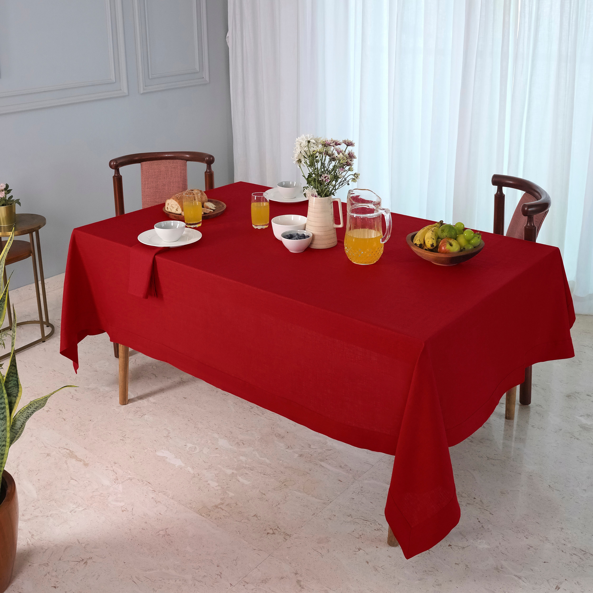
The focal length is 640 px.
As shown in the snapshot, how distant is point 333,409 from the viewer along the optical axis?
6.04 ft

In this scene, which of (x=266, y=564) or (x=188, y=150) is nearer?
(x=266, y=564)

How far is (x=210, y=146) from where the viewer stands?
4.59 metres

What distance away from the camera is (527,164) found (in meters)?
3.37

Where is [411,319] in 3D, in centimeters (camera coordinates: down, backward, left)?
(6, -169, -30)

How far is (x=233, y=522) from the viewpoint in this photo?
2.03 metres

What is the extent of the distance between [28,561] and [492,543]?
4.52ft

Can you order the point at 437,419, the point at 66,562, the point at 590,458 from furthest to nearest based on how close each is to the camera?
the point at 590,458
the point at 66,562
the point at 437,419

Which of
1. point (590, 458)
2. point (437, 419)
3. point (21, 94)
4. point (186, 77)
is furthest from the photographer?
point (186, 77)

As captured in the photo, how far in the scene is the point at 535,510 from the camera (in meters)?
2.04

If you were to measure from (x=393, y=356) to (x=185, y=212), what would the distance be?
1097 mm

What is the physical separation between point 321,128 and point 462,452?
2.49 meters

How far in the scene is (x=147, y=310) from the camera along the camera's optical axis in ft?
7.43

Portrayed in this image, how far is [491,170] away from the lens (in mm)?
3486

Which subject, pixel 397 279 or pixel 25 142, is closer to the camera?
pixel 397 279

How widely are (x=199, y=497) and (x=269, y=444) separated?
36 cm

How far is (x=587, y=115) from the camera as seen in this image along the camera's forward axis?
3184 millimetres

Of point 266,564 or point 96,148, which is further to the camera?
point 96,148

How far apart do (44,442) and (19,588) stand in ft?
2.25

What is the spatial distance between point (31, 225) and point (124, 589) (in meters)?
1.86

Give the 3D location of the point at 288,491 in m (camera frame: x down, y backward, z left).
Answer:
(0.66, -2.16, 0.03)

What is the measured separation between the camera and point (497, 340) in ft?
6.13

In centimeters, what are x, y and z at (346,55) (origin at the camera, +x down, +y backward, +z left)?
(-145, -387, -30)
